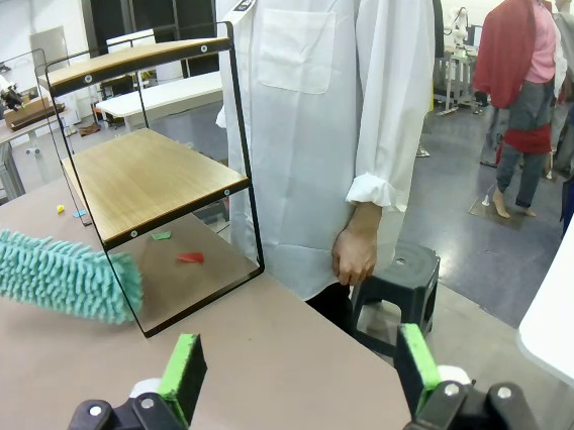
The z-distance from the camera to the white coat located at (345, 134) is 0.56 m.
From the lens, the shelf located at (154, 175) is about 0.51 m away.
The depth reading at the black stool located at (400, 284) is 1.12 m.
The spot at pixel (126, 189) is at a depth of 0.48 m.
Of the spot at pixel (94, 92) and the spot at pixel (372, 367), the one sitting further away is the spot at pixel (94, 92).
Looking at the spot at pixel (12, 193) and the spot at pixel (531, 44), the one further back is the spot at pixel (12, 193).
